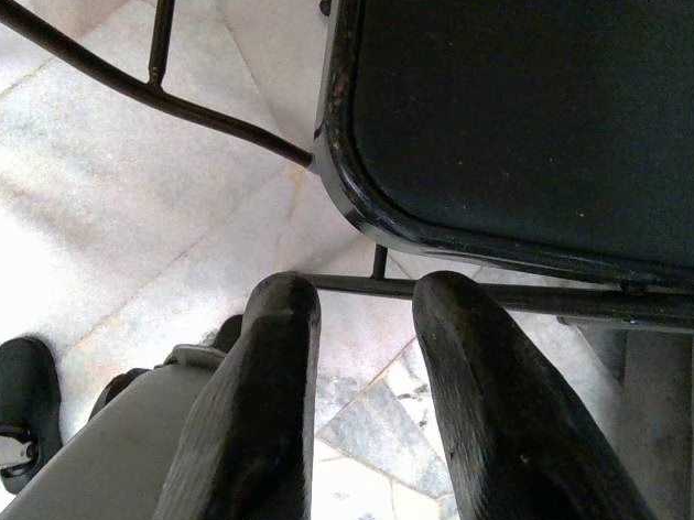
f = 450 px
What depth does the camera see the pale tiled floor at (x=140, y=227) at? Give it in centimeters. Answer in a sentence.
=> In camera coordinates, the pale tiled floor at (x=140, y=227) has a depth of 60.9 centimeters.
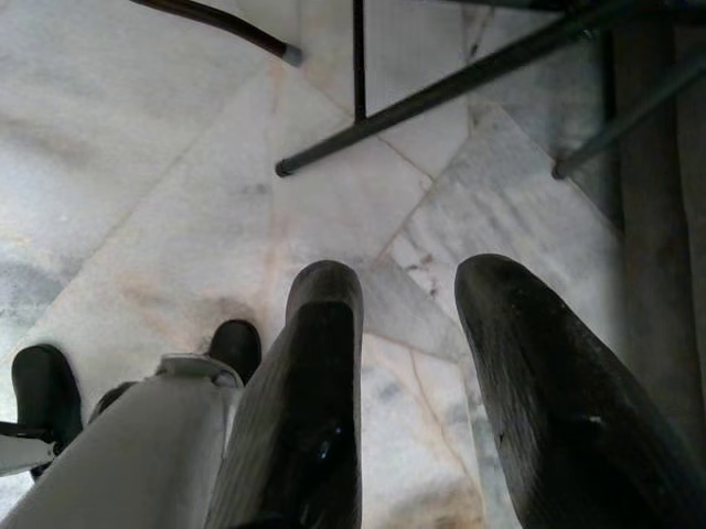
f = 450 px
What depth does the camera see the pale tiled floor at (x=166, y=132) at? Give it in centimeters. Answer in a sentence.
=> In camera coordinates, the pale tiled floor at (x=166, y=132) has a depth of 63.1 centimeters.
